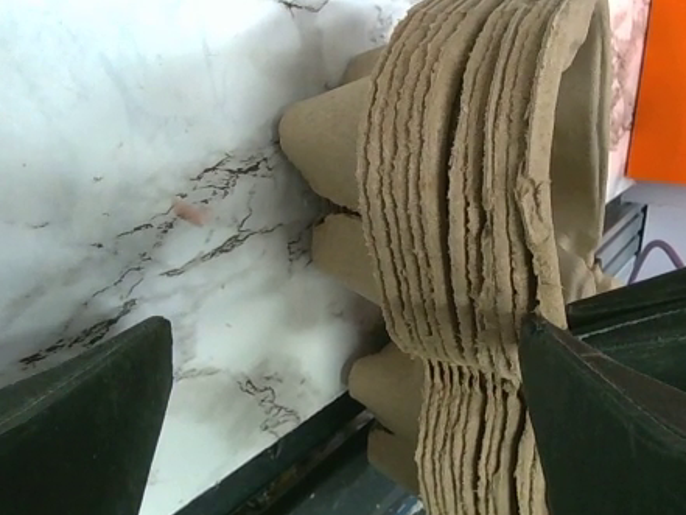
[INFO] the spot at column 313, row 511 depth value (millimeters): 255
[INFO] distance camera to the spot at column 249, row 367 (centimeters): 20.2
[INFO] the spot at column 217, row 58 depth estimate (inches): 6.5
